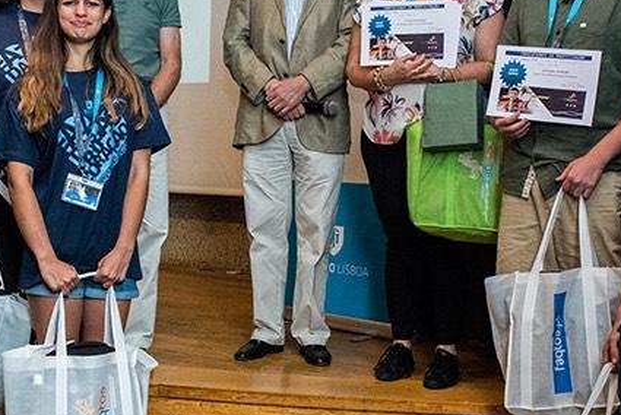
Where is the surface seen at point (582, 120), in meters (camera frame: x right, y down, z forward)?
(0.68, -0.22, 2.51)

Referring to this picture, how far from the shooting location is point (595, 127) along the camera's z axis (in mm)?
2582

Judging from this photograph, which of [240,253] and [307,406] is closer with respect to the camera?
[307,406]

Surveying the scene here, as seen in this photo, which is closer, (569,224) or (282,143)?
(569,224)

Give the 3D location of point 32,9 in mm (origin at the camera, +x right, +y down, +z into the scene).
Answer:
(-793, -565, 2814)

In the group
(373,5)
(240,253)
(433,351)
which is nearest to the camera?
(373,5)

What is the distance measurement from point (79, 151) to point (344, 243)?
5.52 feet

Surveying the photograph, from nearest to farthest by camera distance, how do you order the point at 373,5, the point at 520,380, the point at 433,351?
the point at 520,380 < the point at 373,5 < the point at 433,351

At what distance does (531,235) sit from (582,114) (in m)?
0.35

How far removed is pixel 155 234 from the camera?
3.27 meters

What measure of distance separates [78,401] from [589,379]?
3.93 ft

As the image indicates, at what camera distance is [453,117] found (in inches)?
109

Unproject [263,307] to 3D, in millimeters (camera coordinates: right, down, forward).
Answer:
(-158, 335, 3392)

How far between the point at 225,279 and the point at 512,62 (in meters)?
2.79

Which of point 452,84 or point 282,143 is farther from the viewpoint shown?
point 282,143

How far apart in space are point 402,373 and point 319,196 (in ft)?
2.03

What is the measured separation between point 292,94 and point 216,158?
173 cm

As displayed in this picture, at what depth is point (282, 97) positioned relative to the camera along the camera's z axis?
3183mm

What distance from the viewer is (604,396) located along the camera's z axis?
2430 millimetres

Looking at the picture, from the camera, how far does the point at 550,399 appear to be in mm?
2479

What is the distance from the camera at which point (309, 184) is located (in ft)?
10.8

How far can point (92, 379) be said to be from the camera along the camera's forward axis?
2.35 m

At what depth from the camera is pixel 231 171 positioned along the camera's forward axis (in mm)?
4808
